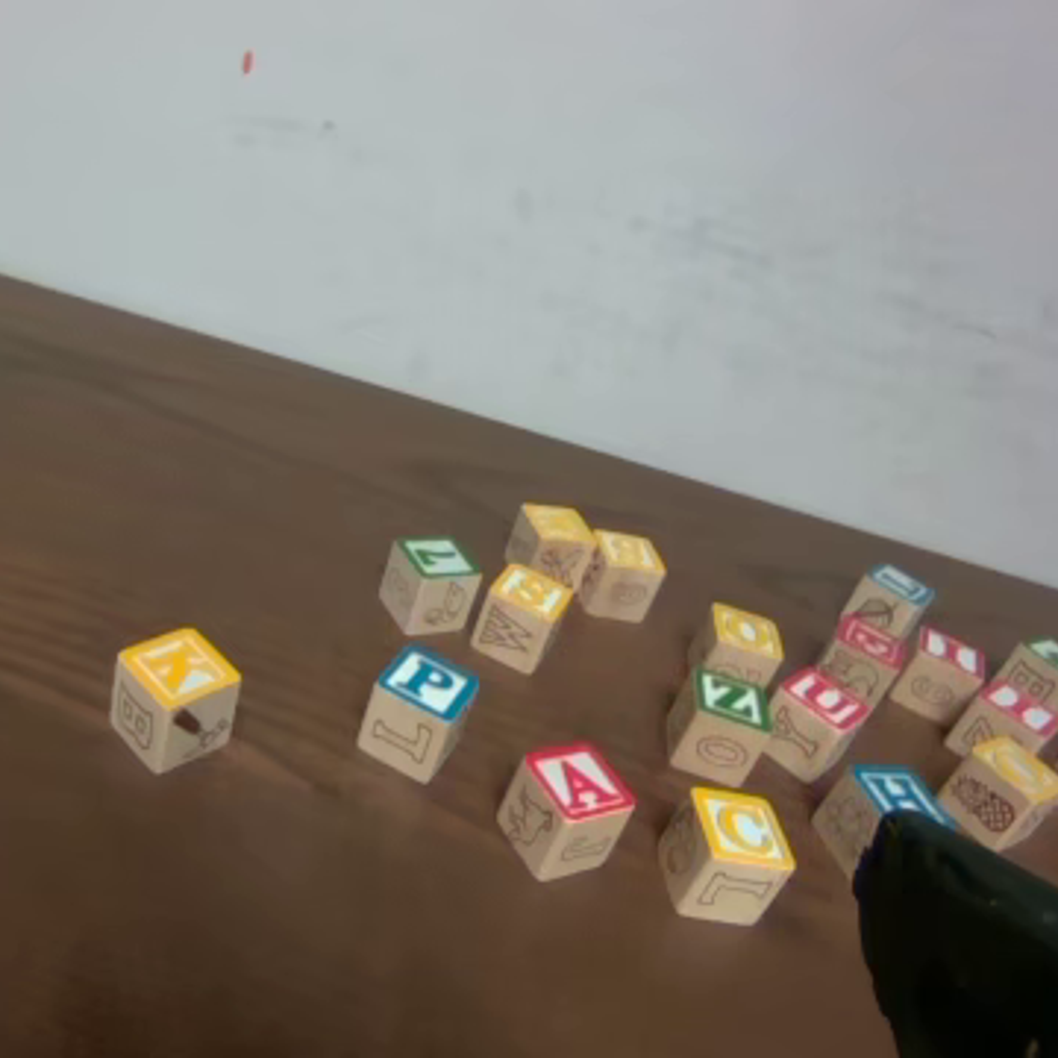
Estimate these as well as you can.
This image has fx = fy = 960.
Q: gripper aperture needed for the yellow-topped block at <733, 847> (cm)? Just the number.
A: 4.5
